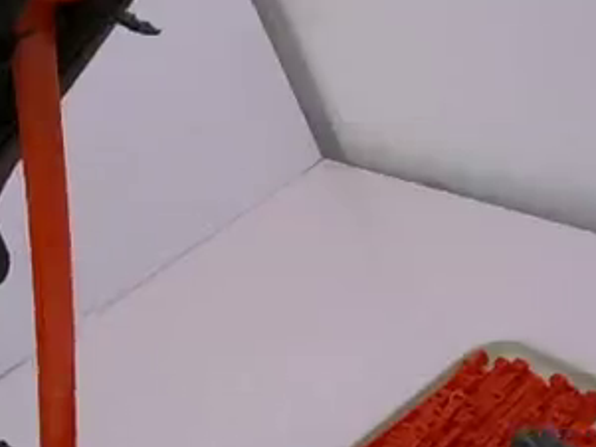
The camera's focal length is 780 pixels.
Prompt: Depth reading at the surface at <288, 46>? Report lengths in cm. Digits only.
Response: 88.1

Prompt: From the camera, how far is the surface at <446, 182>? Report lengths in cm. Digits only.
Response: 78.5

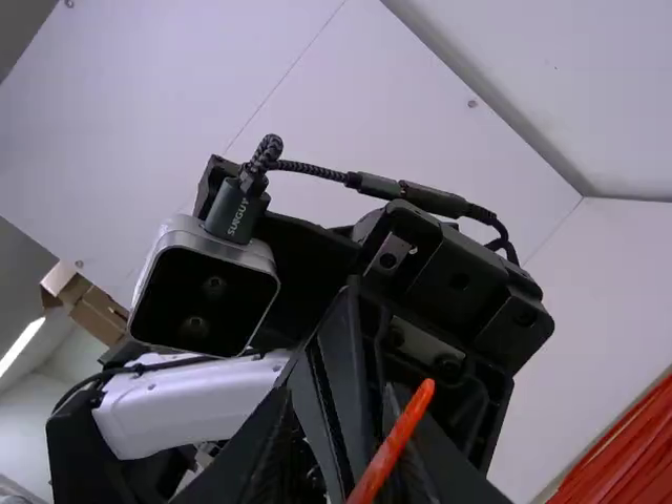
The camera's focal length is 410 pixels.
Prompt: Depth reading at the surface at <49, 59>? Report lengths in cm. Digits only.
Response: 73.7

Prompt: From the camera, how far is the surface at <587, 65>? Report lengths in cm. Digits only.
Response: 55.7

